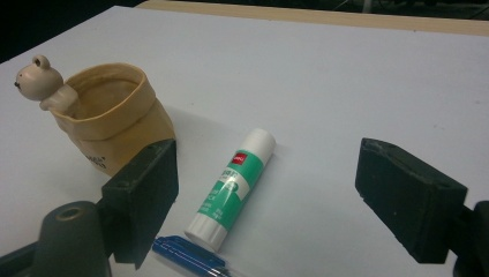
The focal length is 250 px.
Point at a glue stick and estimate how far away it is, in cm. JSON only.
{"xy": [205, 232], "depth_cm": 15.2}
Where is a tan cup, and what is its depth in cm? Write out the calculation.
Position in the image: (119, 121)
Edges: (71, 138), (152, 89)
Size in pixels = sqrt((152 - 71)^2 + (138 - 89)^2) = 95 px
Actual size: about 6.8 cm
Depth = focal length * actual size / size in pixels = 250 * 6.8 / 95 = 17.9 cm
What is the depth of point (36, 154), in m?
0.26
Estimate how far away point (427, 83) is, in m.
0.24
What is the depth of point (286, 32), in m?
0.36
